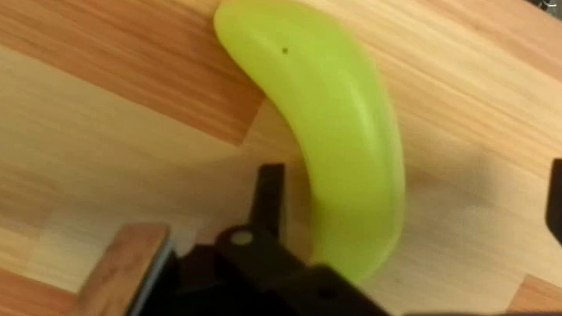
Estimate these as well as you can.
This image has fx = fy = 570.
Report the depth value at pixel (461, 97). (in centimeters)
17.6 cm

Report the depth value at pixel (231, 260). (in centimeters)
11.2 cm

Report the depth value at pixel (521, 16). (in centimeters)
17.1 cm

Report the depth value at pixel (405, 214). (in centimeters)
18.4 cm

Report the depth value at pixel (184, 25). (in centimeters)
16.0 cm

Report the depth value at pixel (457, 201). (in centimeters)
18.5 cm

